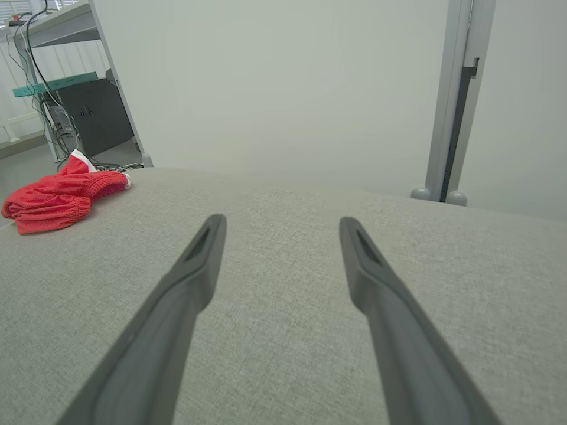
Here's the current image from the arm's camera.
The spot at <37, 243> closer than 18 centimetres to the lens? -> no
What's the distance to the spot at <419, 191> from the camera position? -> 63.1 centimetres
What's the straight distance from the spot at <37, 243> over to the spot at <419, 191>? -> 68.0 centimetres
